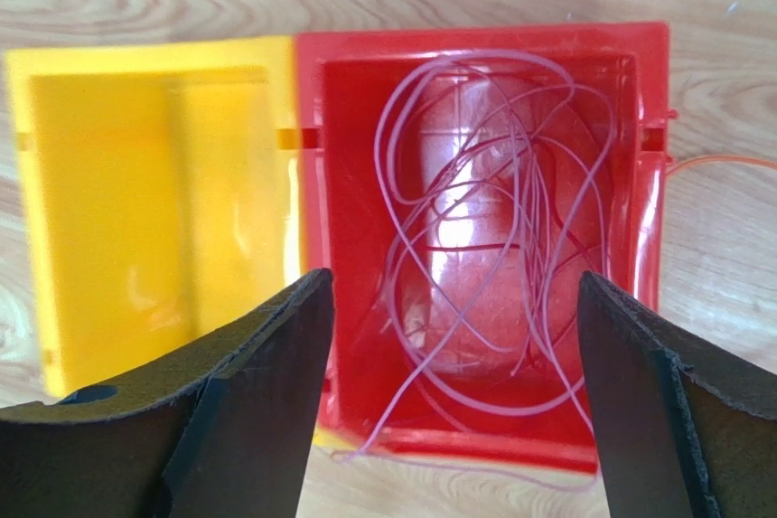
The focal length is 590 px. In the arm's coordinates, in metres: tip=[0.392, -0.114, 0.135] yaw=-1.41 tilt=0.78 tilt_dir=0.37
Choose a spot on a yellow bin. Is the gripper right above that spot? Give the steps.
Yellow bin: pixel (144, 56)
Spot straight below the gripper: (510, 225)
Error right in the image ≈ -0.124 m
Error up in the image ≈ 0.067 m
Image right, in the arm's axes = (cos(yaw), sin(yaw)) = (cos(-1.41), sin(-1.41)) = (0.160, -0.987)
Image up, in the arm's axes = (-sin(yaw), cos(yaw)) = (0.987, 0.160)
Move = error right * image right + error up * image up = -0.124 * (0.160, -0.987) + 0.067 * (0.987, 0.160) = (0.046, 0.133) m
New position = tip + move = (0.392, -0.114) + (0.046, 0.133) = (0.438, 0.019) m
Length of the move = sqrt(0.046^2 + 0.133^2) = 0.141 m
Lined up (within 0.02 m)? 0.141 >= 0.02, so no
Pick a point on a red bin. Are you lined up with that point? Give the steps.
Red bin: pixel (482, 35)
Spot straight below the gripper: (510, 225)
Error right in the image ≈ -0.001 m
Error up in the image ≈ 0.070 m
Image right, in the arm's axes = (cos(yaw), sin(yaw)) = (cos(-1.41), sin(-1.41)) = (0.160, -0.987)
Image up, in the arm's axes = (-sin(yaw), cos(yaw)) = (0.987, 0.160)
Move = error right * image right + error up * image up = -0.001 * (0.160, -0.987) + 0.070 * (0.987, 0.160) = (0.069, 0.012) m
New position = tip + move = (0.392, -0.114) + (0.069, 0.012) = (0.461, -0.102) m
Length of the move = sqrt(0.069^2 + 0.012^2) = 0.070 m
Lined up (within 0.02 m)? 0.070 >= 0.02, so no
